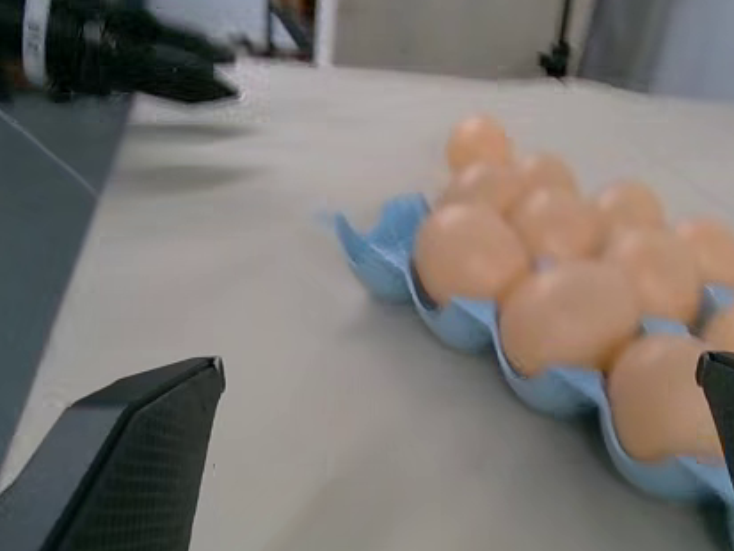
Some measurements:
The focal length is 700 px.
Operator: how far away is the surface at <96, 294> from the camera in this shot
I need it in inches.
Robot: That's 11.5 inches.
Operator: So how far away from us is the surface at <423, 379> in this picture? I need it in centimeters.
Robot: The surface at <423, 379> sits about 26.4 centimeters away.
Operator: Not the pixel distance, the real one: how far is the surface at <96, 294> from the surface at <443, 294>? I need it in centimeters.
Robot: Approximately 14.1 centimeters.
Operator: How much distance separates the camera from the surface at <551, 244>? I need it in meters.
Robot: Estimated at 0.282 meters.
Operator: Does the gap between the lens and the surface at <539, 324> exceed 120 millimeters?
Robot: Yes.
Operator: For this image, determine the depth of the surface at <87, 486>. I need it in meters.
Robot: Around 0.064 meters.
